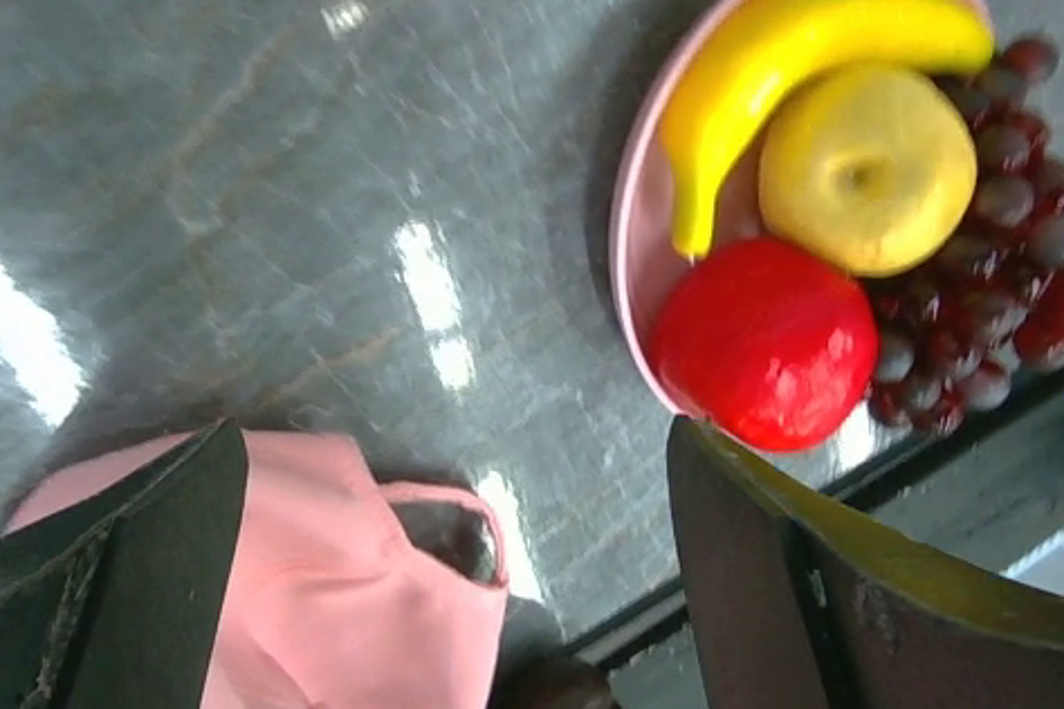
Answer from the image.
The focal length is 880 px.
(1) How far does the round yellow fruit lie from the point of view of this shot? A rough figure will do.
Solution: 11 inches
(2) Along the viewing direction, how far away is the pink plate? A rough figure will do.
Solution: 13 inches
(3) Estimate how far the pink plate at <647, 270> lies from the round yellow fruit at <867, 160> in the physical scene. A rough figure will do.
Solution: 3 inches
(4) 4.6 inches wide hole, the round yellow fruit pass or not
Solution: yep
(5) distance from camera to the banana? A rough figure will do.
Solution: 11 inches
